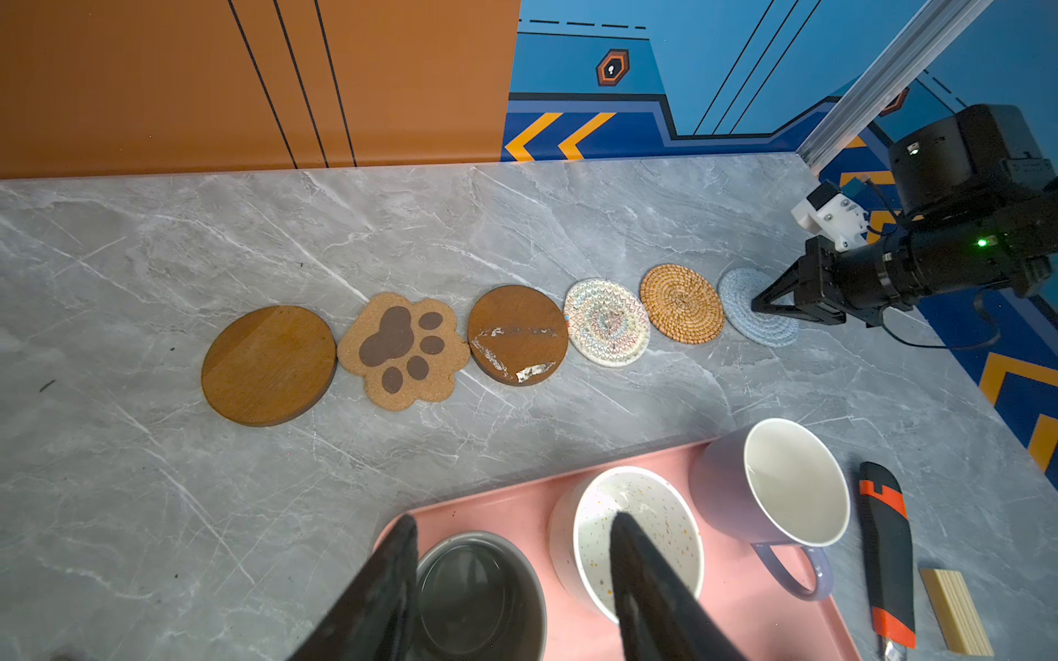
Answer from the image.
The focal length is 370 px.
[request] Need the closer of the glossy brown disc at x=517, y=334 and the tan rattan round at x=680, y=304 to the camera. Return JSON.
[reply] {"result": "glossy brown disc"}
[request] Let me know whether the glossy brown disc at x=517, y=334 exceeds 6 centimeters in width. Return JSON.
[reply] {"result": true}
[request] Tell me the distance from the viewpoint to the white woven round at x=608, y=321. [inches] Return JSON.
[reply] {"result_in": 17}
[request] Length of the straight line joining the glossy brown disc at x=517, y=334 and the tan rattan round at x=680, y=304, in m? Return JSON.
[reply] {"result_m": 0.21}
